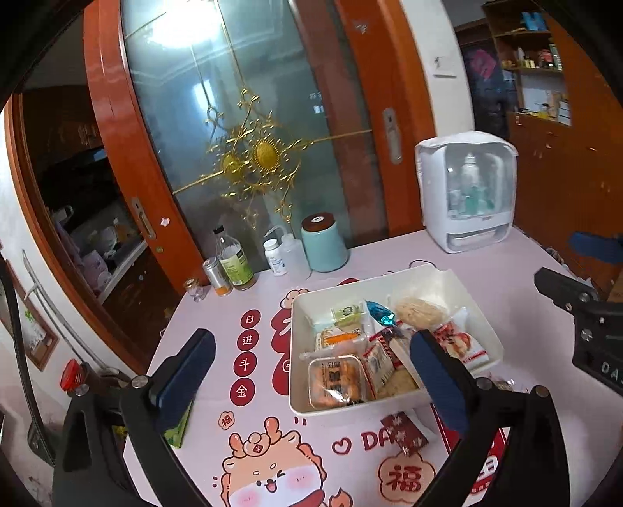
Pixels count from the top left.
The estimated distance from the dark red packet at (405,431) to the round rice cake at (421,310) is 217 mm.
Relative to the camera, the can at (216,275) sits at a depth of 647 mm.
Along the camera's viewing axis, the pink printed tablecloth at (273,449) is 296 mm out.
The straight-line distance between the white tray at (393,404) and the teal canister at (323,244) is 416 mm.
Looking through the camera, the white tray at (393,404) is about 263 mm away.
